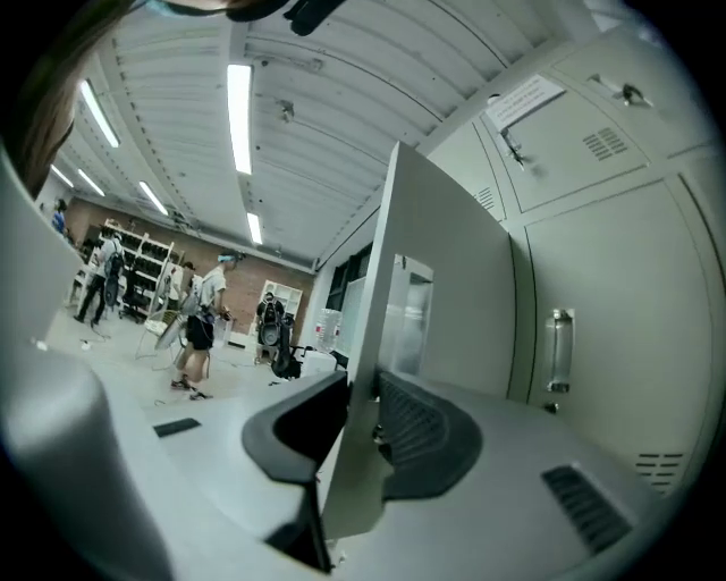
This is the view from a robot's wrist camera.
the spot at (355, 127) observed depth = 1.3 m.
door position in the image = (437, 262)
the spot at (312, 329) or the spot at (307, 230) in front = The spot at (307, 230).
